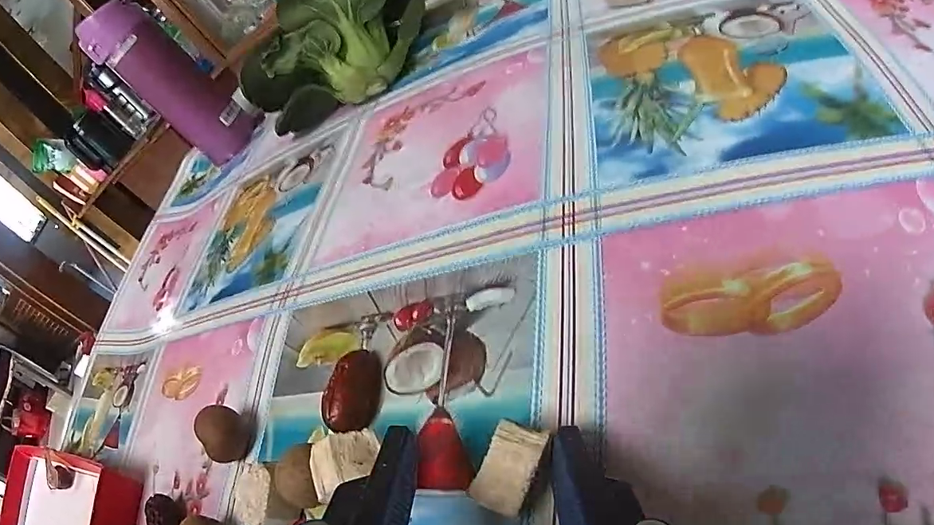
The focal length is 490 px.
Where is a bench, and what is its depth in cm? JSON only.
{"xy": [768, 412], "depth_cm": 10.6}
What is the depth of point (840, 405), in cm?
9.6
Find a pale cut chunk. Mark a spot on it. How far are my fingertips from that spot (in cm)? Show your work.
Where the fingertips would meet: at (486, 447), depth ≈ 12.9 cm
Pale cut chunk: at (511, 465), depth ≈ 11.4 cm
Ahead = object depth - fingertip depth = 11.4 - 12.9 = -1.5 cm
Right of the fingertips ≈ 0.6 cm
Down from the fingertips ≈ 0.0 cm
Straight-line distance = √(ahead² + right² + down²) = √((-1.5)² + 0.6² + 0.0²) = 1.6 cm
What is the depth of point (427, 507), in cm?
13.8
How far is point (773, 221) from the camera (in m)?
0.13
